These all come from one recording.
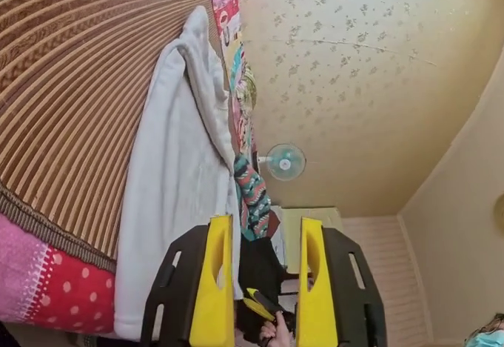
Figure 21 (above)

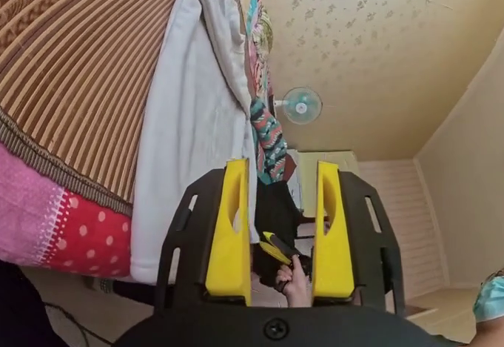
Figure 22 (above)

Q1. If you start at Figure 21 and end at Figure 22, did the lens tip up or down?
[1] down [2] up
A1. 1

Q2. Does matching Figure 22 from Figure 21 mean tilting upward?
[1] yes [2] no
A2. 2

